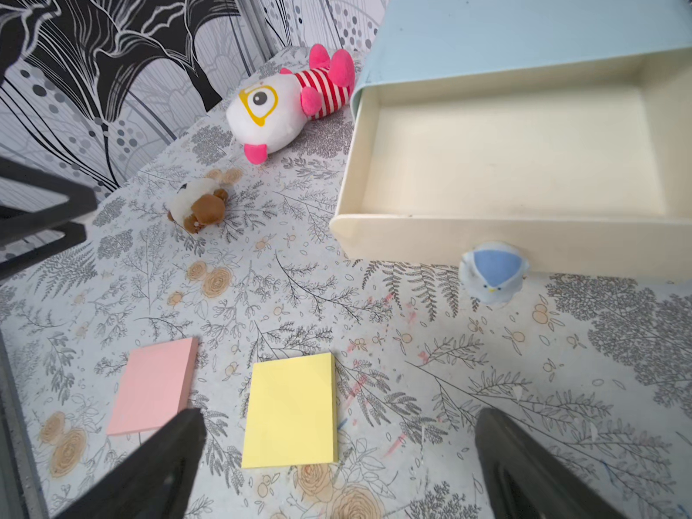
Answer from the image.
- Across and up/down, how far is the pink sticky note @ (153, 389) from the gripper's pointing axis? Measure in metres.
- left by 0.191 metres; down by 0.156 metres
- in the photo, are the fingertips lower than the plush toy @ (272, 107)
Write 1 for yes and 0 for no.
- 1
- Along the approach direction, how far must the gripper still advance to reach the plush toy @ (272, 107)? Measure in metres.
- 0.381 metres
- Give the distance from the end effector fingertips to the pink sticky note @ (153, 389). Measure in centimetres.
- 28.7 centimetres
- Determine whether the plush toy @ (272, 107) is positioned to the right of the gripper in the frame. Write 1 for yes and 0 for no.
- 0
